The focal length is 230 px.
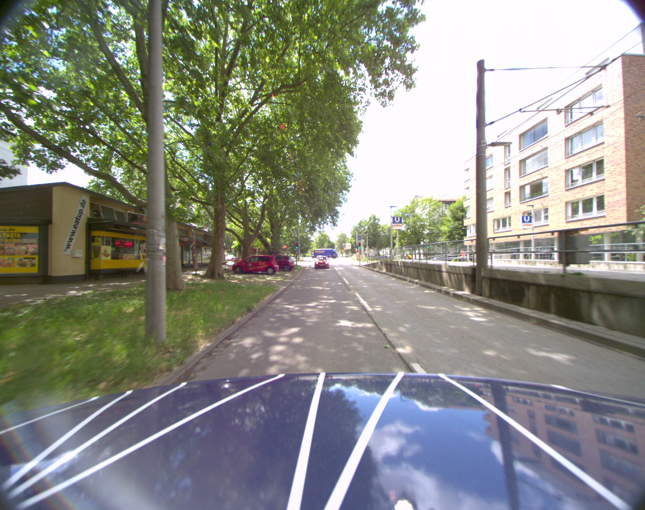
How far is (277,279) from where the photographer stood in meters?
15.7

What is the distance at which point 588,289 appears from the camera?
4064mm

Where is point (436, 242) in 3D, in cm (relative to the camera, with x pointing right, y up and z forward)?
(2577, 284, 5222)

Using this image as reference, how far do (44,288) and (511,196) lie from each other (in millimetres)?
38052

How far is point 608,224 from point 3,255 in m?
34.8

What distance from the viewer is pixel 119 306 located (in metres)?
6.16

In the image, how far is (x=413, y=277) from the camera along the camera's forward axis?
40.4 ft

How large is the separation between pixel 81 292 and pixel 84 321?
616 cm

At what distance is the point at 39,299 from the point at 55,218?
4437 millimetres

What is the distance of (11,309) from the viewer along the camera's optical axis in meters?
6.18

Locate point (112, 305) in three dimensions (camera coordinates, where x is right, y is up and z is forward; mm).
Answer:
(-5379, -1299, 5954)

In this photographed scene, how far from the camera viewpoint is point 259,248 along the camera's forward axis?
52002 millimetres

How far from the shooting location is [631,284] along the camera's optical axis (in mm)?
3990

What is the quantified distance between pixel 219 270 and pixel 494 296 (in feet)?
41.9

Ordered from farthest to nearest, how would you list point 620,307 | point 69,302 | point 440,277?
point 440,277, point 69,302, point 620,307

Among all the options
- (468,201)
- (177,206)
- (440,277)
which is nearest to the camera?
(440,277)

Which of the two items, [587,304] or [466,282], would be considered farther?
[466,282]

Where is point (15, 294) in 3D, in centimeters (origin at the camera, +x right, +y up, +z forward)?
(-1074, -137, 812)

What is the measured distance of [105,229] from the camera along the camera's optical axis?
11.3 metres

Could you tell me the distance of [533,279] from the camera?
5246mm

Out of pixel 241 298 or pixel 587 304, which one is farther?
pixel 241 298

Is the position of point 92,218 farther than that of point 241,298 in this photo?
Yes

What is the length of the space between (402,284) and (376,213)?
68.5 m
